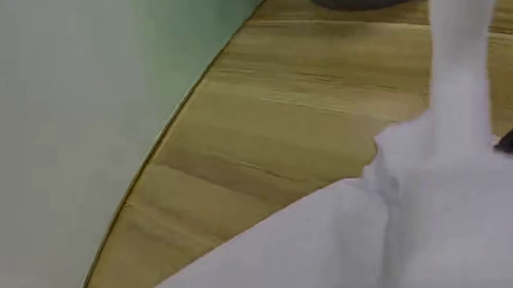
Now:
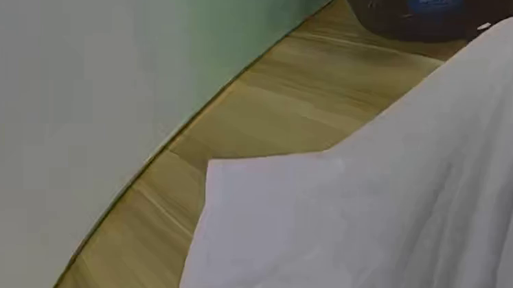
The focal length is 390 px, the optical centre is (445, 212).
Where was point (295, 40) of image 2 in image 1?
[251, 29]
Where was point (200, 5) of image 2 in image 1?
[152, 17]
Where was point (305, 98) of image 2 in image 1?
[271, 84]
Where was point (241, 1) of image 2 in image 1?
[191, 3]
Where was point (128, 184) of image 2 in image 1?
[120, 202]
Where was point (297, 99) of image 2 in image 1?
[264, 86]
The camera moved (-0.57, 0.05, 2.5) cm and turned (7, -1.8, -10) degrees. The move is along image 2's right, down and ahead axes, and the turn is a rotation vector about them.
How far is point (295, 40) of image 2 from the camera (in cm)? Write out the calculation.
Same point in image 1: (251, 29)
Lens distortion: too large to triangulate
Depth by eye ≈ 60.9 cm
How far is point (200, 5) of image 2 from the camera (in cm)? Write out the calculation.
Same point in image 1: (152, 17)
Lens distortion: too large to triangulate
Depth by eye ≈ 46.4 cm
